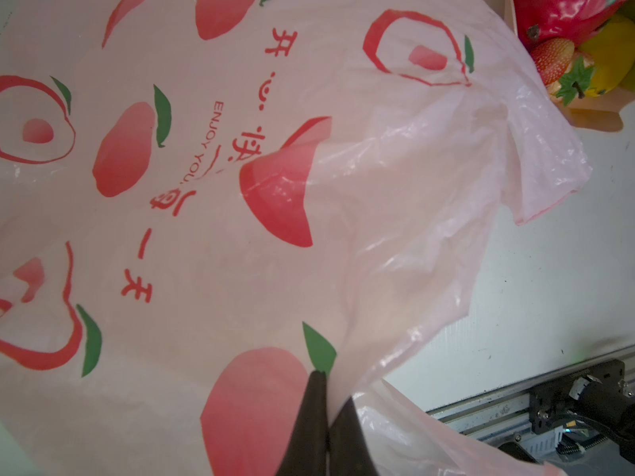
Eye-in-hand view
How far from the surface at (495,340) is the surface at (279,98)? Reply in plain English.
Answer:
419 millimetres
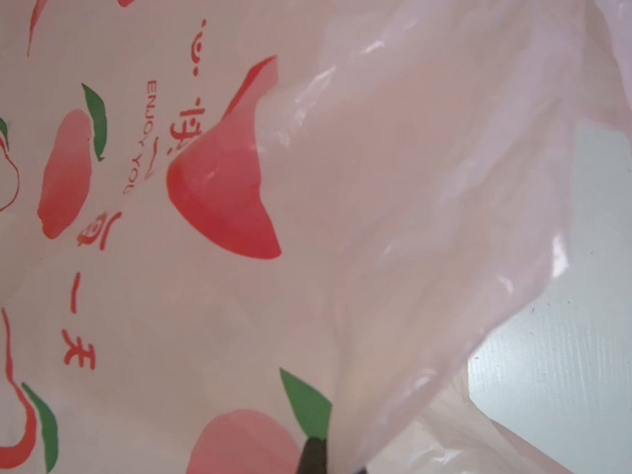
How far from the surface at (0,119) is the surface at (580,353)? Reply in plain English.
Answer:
420 millimetres
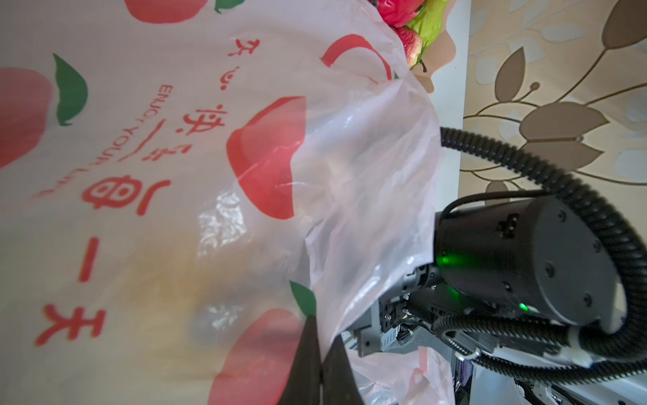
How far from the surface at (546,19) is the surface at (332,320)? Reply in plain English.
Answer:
813 millimetres
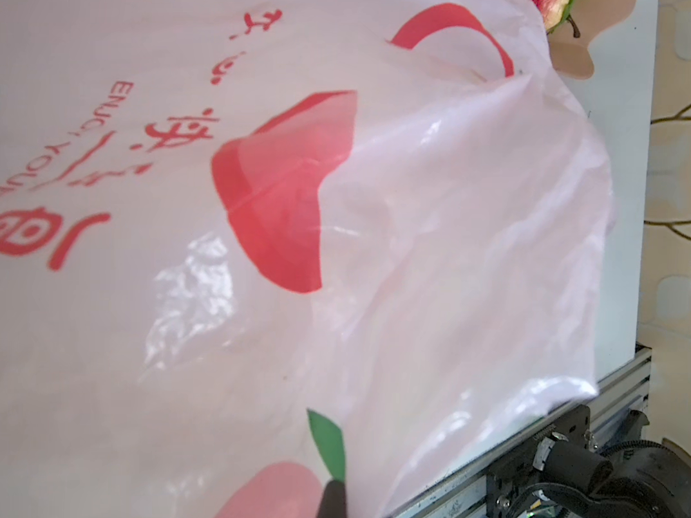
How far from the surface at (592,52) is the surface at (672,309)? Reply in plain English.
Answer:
392 millimetres
